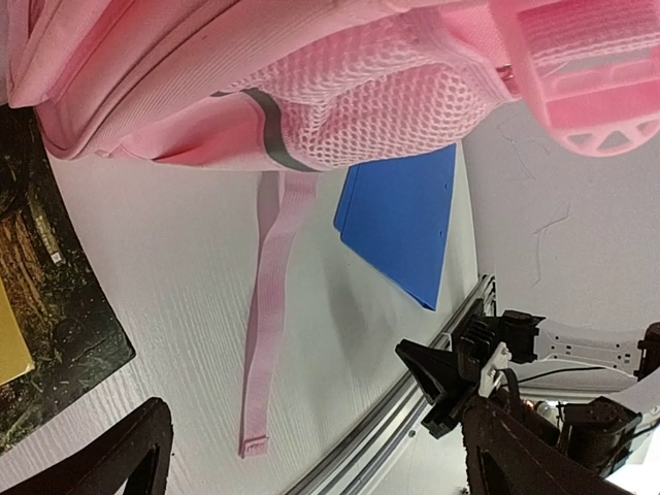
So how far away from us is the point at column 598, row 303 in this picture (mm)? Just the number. 607
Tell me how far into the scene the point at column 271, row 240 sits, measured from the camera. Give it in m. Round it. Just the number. 0.26
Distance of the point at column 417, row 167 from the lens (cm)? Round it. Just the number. 49
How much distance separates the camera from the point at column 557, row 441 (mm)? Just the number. 248
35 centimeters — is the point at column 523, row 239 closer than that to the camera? No.
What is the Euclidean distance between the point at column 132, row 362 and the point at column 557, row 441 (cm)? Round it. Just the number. 37
